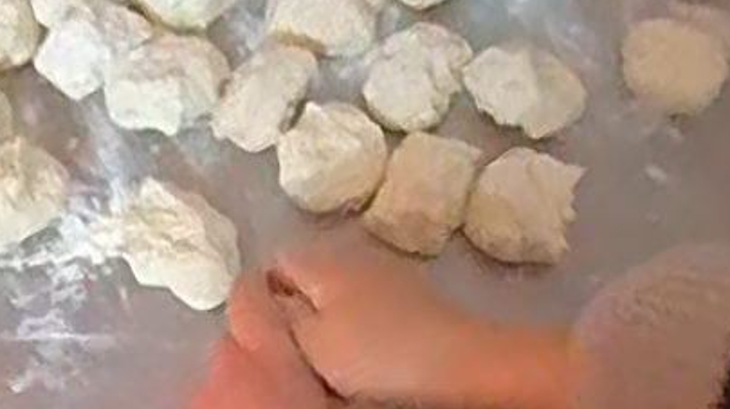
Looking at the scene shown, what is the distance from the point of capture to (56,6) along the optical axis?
580 millimetres

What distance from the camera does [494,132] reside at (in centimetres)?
57.1

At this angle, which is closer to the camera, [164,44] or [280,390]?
[280,390]

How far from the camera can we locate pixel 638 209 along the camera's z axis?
56.3 cm

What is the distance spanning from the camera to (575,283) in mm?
551

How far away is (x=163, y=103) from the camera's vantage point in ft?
1.84

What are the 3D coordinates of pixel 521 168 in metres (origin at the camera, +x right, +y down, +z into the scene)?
(0.079, -0.019, 0.558)

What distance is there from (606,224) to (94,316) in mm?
260

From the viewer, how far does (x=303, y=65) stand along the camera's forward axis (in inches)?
22.57

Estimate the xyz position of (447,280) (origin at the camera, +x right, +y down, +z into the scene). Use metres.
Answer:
(0.041, 0.038, 0.555)

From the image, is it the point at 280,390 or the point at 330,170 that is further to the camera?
the point at 330,170

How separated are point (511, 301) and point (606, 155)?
0.299 feet

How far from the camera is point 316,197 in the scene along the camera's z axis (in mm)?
556

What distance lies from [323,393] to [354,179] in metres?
0.15

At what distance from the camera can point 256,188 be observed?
58.0 centimetres

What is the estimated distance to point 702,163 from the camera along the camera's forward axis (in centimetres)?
58.0

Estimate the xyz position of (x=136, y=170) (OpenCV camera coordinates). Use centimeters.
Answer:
(-12.2, -1.8, 57.6)

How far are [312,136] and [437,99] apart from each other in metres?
0.07

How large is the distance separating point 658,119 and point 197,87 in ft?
0.80

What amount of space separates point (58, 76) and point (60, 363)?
0.15m
